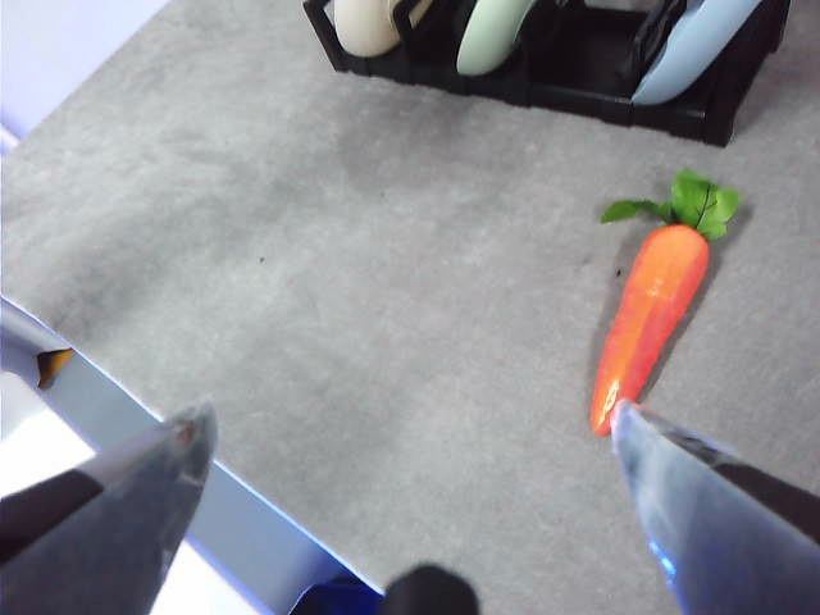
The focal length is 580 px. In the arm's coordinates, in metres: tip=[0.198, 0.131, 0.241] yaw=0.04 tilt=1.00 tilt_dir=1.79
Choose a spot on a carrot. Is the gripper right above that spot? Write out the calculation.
Carrot: at (652, 309)
Spot straight below the gripper: (526, 590)
Gap right in the picture ≈ 0.095 m
Gap up in the picture ≈ 0.145 m
Picture right, in the arm's axes = (cos(yaw), sin(yaw)) = (cos(0.04), sin(0.04)) = (0.999, 0.040)
Picture up, in the arm's axes = (-sin(yaw), cos(yaw)) = (-0.040, 0.999)
Move = gap right × picture right + gap up × picture up = 0.095 × (0.999, 0.040) + 0.145 × (-0.040, 0.999) = (0.089, 0.149) m
Goal = tip + move = (0.198, 0.131) + (0.089, 0.149) = (0.287, 0.280) m
Length of the move = √(0.089² + 0.149²) = 0.174 m
Lined up (within 0.02 m)? 0.174 ≥ 0.02, so no
